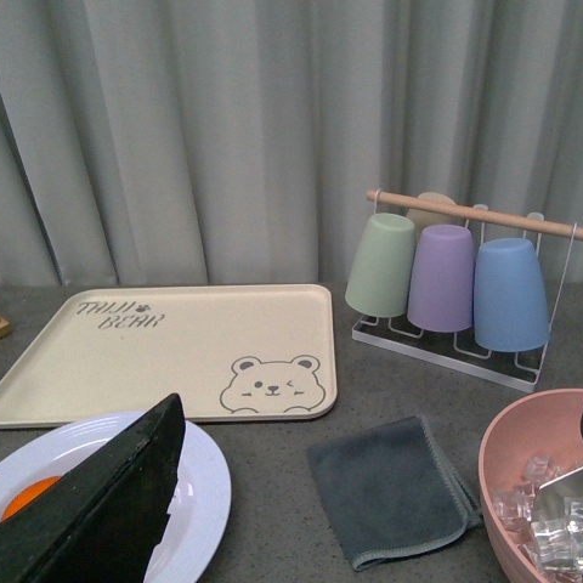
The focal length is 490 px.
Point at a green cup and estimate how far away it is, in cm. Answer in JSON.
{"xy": [379, 276], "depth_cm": 56.6}
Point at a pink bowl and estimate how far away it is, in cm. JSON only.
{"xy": [536, 425], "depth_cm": 40.2}
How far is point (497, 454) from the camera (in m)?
0.382
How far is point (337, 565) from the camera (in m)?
0.374
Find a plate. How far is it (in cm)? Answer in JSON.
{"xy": [199, 509], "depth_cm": 38.6}
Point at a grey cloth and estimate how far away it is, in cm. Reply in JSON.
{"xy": [396, 501], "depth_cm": 41.3}
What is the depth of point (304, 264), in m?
0.756
